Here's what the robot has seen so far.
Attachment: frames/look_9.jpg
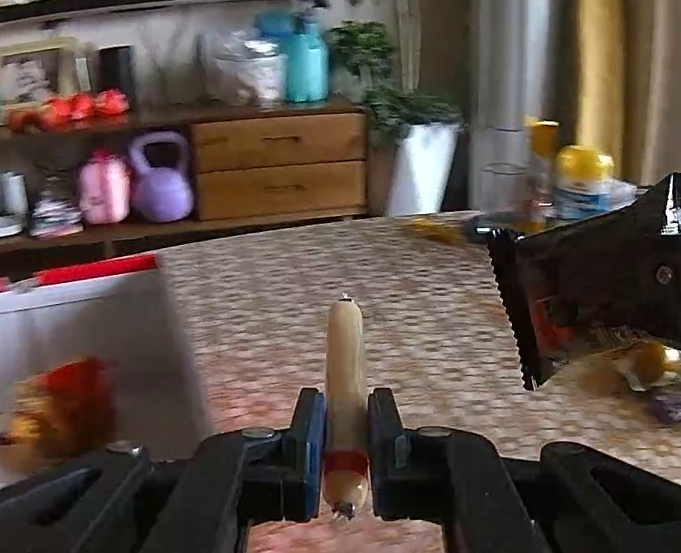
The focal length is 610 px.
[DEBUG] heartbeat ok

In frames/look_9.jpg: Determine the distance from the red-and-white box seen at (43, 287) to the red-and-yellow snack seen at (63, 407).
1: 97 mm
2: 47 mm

1: 97 mm

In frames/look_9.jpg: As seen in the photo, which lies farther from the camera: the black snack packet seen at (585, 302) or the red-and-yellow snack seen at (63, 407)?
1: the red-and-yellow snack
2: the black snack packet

1: the red-and-yellow snack

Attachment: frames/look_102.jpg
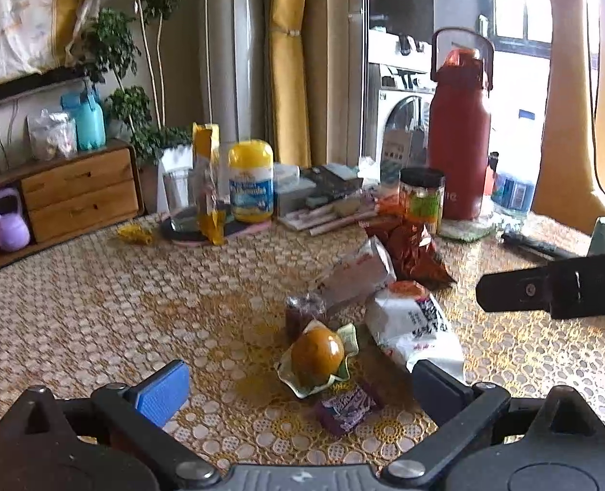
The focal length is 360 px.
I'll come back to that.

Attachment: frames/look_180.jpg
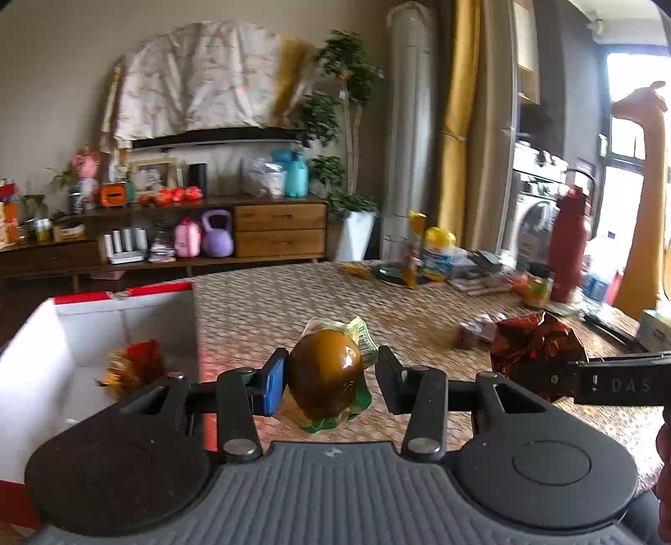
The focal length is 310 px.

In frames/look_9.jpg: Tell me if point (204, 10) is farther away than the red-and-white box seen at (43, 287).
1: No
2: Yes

2: Yes

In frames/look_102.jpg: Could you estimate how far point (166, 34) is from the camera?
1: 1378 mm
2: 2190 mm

1: 1378 mm

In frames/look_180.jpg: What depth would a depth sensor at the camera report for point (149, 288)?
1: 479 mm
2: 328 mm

2: 328 mm

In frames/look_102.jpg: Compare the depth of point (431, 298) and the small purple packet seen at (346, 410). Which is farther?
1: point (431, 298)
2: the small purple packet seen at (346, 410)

1: point (431, 298)

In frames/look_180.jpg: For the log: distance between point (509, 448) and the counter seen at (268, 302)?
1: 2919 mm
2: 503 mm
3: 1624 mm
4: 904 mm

2: 503 mm

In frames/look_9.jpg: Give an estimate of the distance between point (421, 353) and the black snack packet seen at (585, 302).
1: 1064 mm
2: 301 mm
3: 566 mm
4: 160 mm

2: 301 mm

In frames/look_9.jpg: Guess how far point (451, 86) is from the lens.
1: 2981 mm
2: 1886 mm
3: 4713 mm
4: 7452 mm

2: 1886 mm

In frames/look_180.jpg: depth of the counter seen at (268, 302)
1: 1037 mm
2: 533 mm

2: 533 mm

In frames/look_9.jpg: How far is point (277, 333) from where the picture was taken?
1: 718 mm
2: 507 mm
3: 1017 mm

2: 507 mm

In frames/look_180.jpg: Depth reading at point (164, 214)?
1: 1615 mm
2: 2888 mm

1: 1615 mm

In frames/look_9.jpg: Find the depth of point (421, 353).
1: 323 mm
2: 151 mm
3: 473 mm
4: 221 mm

3: 473 mm

